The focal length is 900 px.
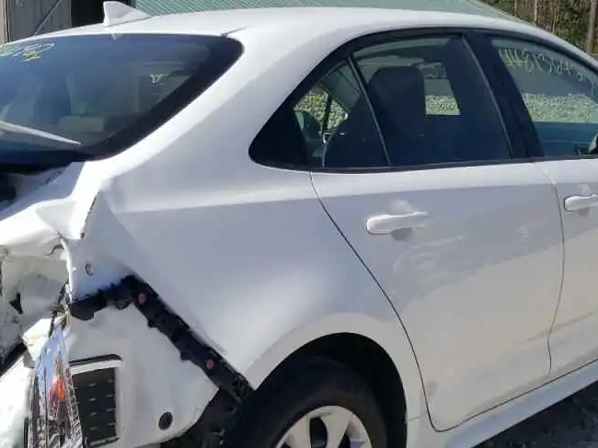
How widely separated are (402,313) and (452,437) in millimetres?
623

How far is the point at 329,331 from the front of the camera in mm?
2492

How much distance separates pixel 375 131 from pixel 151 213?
3.26 ft

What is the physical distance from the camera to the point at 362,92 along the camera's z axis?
9.64 feet

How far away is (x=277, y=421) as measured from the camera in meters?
2.39

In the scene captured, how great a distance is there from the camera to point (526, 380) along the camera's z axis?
340cm

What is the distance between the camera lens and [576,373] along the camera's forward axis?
148 inches

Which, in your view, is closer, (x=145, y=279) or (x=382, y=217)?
(x=145, y=279)

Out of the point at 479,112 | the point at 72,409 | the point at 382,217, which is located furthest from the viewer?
the point at 479,112

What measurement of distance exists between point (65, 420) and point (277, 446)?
0.70 metres

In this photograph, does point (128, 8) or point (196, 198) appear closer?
point (196, 198)

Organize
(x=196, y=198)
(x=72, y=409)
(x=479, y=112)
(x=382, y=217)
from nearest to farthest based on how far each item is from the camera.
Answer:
(x=72, y=409), (x=196, y=198), (x=382, y=217), (x=479, y=112)

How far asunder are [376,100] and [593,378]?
169 cm

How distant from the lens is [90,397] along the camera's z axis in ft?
6.46

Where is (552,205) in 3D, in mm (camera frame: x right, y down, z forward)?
(912, -61, 3390)

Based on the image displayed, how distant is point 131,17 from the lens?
3.54 m

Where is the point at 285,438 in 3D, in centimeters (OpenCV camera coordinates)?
(-4, 59, 245)

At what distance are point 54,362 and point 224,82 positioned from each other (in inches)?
39.1

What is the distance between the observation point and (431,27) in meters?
3.30

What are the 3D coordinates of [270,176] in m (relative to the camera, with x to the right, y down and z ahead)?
(-0.08, -0.13, 2.48)

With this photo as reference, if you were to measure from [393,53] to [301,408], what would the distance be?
1.29 meters

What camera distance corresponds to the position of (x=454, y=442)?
3.11 m

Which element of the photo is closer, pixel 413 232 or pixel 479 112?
pixel 413 232
